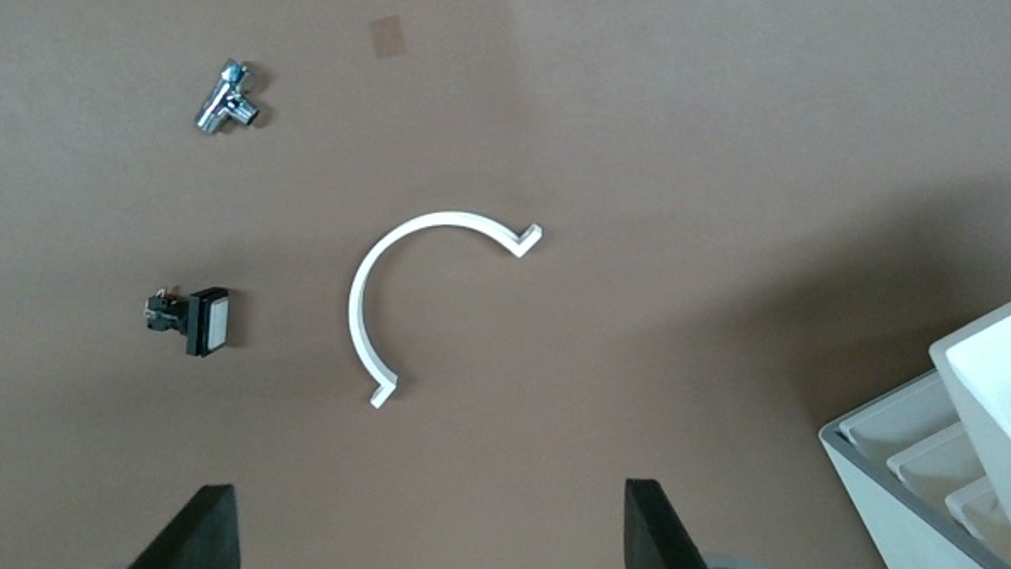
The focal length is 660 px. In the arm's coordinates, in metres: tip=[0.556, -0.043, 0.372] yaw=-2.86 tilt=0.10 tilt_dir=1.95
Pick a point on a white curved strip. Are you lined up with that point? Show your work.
White curved strip: at (517, 243)
Spot straight below the gripper: (458, 238)
Error right in the picture: about 0.046 m
Error up in the picture: about -0.002 m
Picture right, in the arm's axes = (cos(yaw), sin(yaw)) = (cos(-2.86), sin(-2.86)) = (-0.961, -0.278)
Picture up, in the arm's axes = (-sin(yaw), cos(yaw)) = (0.278, -0.961)
Move = error right * picture right + error up * picture up = 0.046 * (-0.961, -0.278) + (-0.002) * (0.278, -0.961) = (-0.045, -0.011) m
New position = tip + move = (0.556, -0.043) + (-0.045, -0.011) = (0.511, -0.054) m
Distance to move = sqrt((-0.045)^2 + (-0.011)^2) = 0.046 m
Lined up (within 0.02 m)? 0.046 >= 0.02, so no
